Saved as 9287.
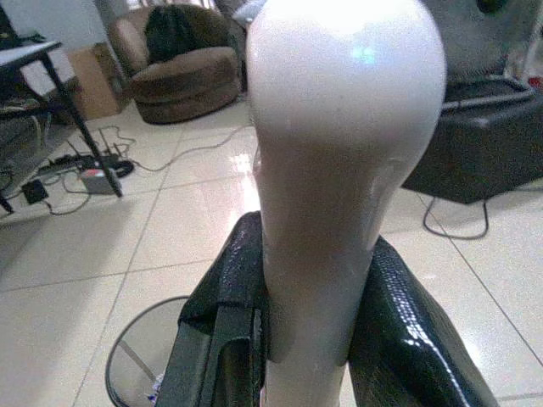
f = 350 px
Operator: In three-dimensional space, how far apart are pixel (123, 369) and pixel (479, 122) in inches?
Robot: about 41.5 inches
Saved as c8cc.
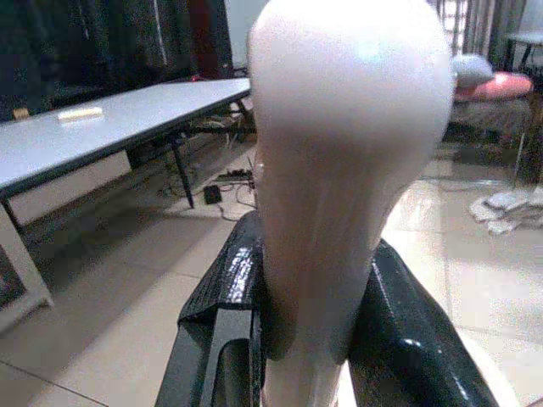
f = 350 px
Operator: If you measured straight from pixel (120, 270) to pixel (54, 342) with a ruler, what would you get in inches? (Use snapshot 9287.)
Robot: about 10.5 inches
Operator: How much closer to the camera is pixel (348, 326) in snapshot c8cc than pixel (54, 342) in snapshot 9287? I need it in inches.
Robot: 34.3 inches
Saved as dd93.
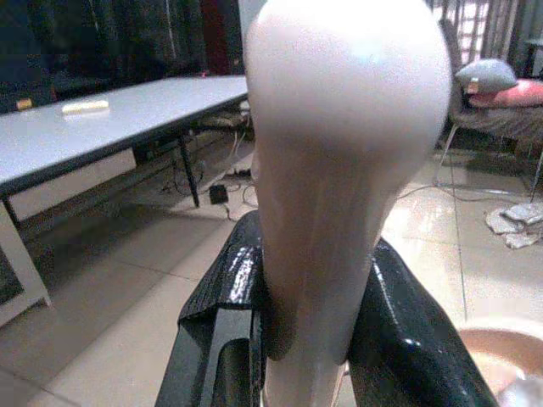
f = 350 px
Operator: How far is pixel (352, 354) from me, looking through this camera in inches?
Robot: about 3.0 inches
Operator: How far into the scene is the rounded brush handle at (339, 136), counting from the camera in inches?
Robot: about 2.2 inches
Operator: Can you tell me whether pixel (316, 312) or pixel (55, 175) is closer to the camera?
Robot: pixel (316, 312)
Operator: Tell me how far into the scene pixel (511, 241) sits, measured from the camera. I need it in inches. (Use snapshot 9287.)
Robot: about 37.9 inches
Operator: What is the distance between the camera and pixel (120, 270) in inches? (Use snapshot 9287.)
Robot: about 44.3 inches
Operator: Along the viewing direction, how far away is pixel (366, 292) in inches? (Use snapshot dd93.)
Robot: about 2.7 inches
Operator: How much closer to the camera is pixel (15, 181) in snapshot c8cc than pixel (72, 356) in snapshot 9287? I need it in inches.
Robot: 13.1 inches
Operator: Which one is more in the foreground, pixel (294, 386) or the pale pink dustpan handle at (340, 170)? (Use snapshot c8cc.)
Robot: the pale pink dustpan handle at (340, 170)
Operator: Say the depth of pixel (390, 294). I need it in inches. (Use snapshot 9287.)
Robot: about 2.5 inches
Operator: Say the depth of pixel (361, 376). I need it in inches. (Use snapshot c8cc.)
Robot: about 2.6 inches
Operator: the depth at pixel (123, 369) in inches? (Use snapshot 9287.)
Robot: about 24.4 inches
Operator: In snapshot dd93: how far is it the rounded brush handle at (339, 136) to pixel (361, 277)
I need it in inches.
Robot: about 1.0 inches
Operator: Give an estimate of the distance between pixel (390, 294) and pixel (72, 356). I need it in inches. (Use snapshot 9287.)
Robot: about 41.9 inches
